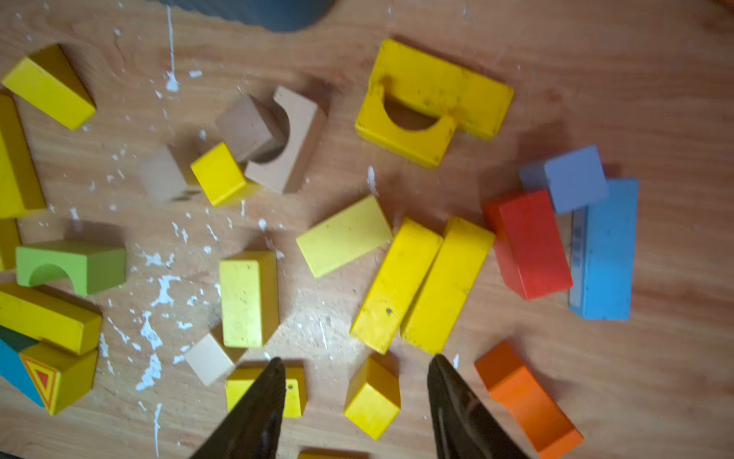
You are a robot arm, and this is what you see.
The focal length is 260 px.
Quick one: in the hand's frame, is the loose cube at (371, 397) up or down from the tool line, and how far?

down: 9 cm

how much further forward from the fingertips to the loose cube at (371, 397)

approximately 5 cm

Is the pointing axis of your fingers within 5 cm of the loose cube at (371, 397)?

no

